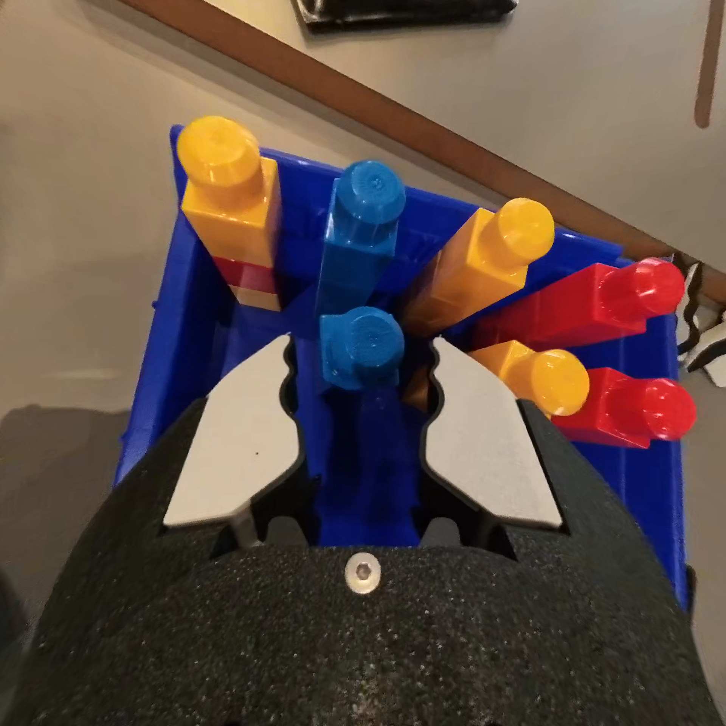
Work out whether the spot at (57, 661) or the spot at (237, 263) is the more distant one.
spot at (237, 263)
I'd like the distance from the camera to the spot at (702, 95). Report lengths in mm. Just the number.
325
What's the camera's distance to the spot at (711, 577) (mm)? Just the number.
283
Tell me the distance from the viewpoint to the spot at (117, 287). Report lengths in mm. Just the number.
214
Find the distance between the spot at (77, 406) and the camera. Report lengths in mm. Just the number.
201
